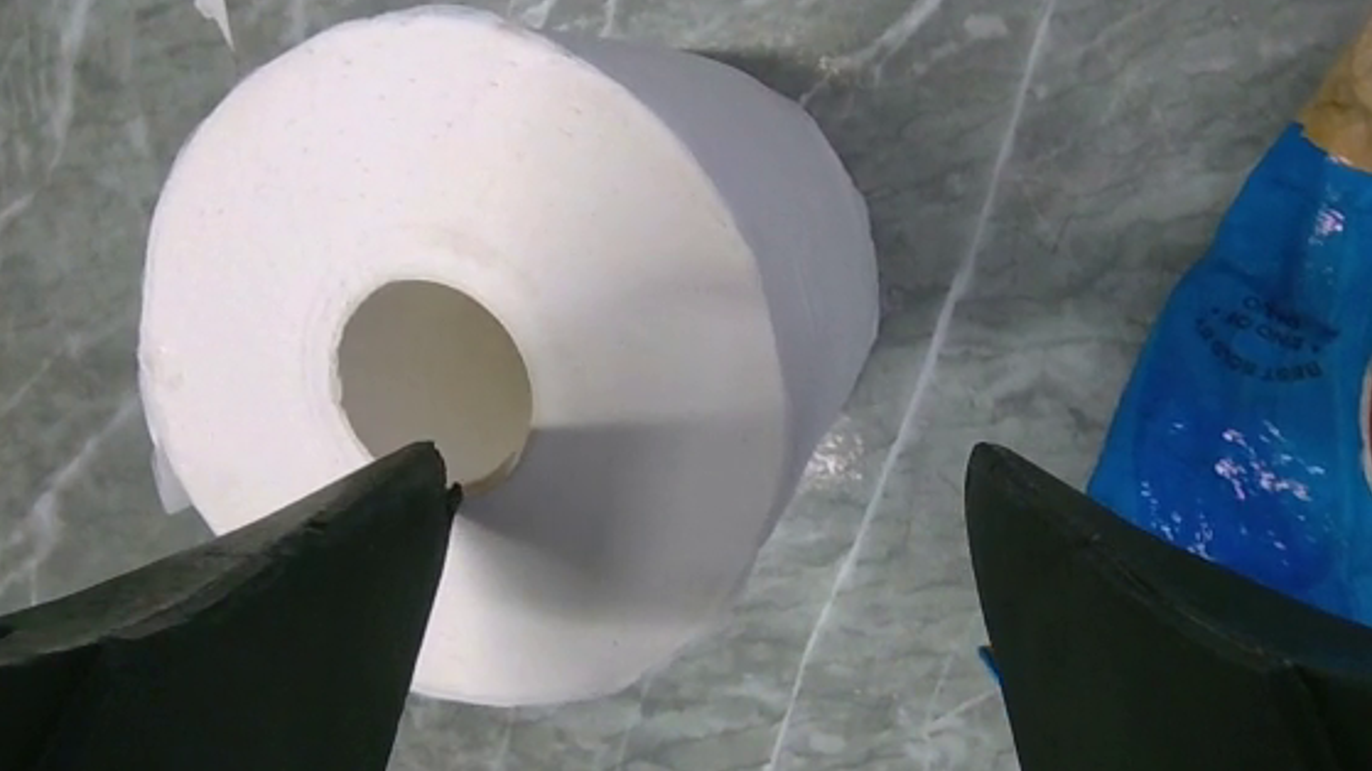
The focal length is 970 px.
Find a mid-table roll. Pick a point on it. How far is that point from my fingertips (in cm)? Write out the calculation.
Where the fingertips would meet: at (703, 469), depth ≈ 14.9 cm
Mid-table roll: at (511, 430), depth ≈ 15.0 cm
Forward = object depth − fingertip depth = 15.0 − 14.9 = 0.1 cm
Right of the fingertips ≈ -3.0 cm
Down from the fingertips ≈ -0.6 cm
Straight-line distance = √(forward² + right² + down²) = √(0.1² + (-3.0)² + (-0.6)²) = 3.1 cm
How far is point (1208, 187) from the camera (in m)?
0.20
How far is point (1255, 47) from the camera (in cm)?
19.6
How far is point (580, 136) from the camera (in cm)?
13.2
